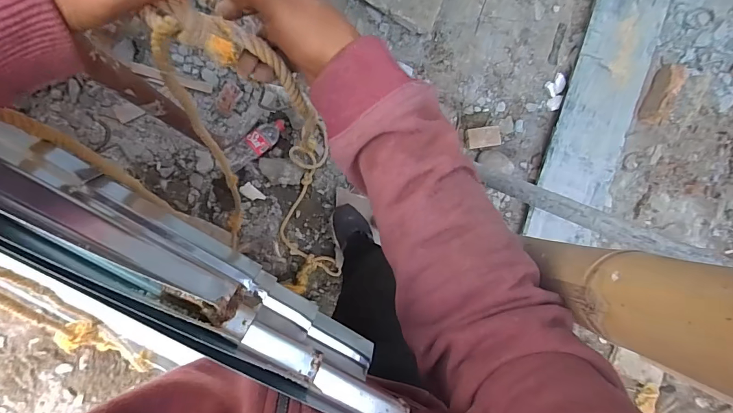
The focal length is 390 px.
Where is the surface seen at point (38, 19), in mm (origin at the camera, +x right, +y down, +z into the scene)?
(-134, -76, 161)

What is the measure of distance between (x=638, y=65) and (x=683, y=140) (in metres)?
0.26

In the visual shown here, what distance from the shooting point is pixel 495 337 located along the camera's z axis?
23.0 centimetres

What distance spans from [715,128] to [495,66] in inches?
26.86

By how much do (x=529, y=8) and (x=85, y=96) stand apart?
123.9 cm

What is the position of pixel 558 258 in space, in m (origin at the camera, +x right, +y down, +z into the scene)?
(0.144, 0.039, 0.295)

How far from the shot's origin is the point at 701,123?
3.818 ft

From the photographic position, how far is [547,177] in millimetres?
1142

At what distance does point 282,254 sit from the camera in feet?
3.61

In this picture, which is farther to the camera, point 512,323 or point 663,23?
point 663,23

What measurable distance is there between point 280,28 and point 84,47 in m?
0.14

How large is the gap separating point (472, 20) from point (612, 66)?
421mm

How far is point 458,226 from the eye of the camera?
0.846 feet

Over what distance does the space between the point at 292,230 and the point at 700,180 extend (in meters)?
1.21

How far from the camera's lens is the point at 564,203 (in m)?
0.41

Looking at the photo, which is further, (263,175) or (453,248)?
(263,175)

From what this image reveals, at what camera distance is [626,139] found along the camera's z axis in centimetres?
115.0

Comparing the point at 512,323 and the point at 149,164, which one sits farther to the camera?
the point at 149,164

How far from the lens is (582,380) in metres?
0.20

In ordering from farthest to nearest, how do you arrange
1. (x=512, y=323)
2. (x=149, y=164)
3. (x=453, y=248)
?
(x=149, y=164) > (x=453, y=248) > (x=512, y=323)

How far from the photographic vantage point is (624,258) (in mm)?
239

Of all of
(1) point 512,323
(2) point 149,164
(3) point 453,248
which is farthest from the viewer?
(2) point 149,164

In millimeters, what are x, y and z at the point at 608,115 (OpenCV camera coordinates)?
(696, -262, 1134)
